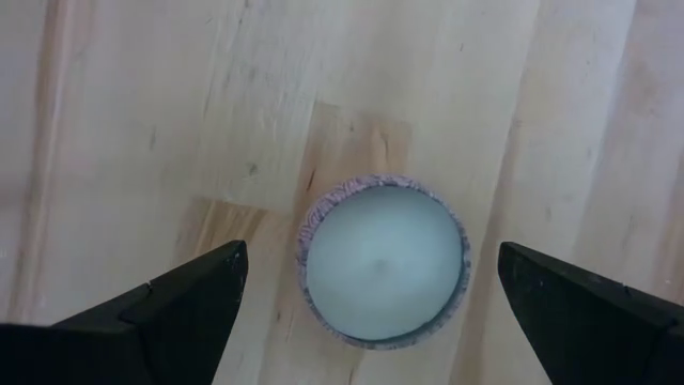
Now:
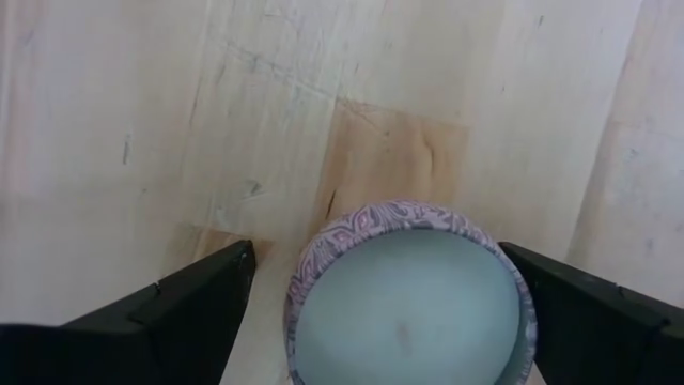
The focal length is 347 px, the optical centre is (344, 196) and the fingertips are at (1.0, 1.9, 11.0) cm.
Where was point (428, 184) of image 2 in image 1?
[383, 165]
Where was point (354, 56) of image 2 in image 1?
[327, 71]
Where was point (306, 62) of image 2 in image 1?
[291, 74]
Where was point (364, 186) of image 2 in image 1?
[336, 167]
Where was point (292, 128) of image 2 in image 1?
[281, 124]
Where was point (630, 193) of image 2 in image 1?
[531, 172]
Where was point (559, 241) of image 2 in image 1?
[483, 208]
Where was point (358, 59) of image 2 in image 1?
[330, 73]
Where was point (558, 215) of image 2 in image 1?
[480, 190]
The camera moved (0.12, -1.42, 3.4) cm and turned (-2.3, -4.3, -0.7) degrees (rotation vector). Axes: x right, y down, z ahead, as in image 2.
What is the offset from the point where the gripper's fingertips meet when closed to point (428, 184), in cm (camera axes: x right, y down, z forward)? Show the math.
Match in image 1: (383, 165)
Lens distortion: small
Without the rotation = (383, 165) rotated by (2.3, 4.3, 0.7) degrees = (410, 151)
Parallax in y = 151 - 184 = -33 px
Pixels from centre = 151 - 196 = -45 px
Depth = (focal length * move down - pixels from centre * move ahead) / parallax = (347 * (-1.42) - (-45) * 3.4) / (-33) = (-492.74 - (-153)) / (-33) = -339.74 / (-33) = 10.3 cm
Right of the camera = (x - centre x) * depth / focal length = (428 - 344) * 10.3 / 347 = 2.5 cm
Down from the camera = (y - centre y) * depth / focal length = (184 - 196) * 10.3 / 347 = -0.4 cm
From the fingertips = (right, down, depth) - fingertips = (2.5, -0.4, 10.3) - (1.0, 1.9, 11.0) = (1.5, -2.3, -0.7) cm
Between the fingers? no
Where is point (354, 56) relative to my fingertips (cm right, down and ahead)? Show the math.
Match in image 1: (327, 71)
Lens distortion: small
Without the rotation = (327, 71) rotated by (2.3, 4.3, 0.7) degrees = (355, 55)
Parallax in x = 355 - 354 = 1 px, too small to triangulate
Depth ≈ 10.1 cm
Right of the camera = (x - centre x) * depth / focal length = (354 - 344) * 10.1 / 347 = 0.3 cm
Down from the camera = (y - centre y) * depth / focal length = (56 - 196) * 10.1 / 347 = -4.1 cm
From the fingertips = (right, down, depth) - fingertips = (0.3, -4.1, 10.1) - (1.0, 1.9, 11.0) = (-0.7, -6.0, -0.9) cm
Between the fingers? no
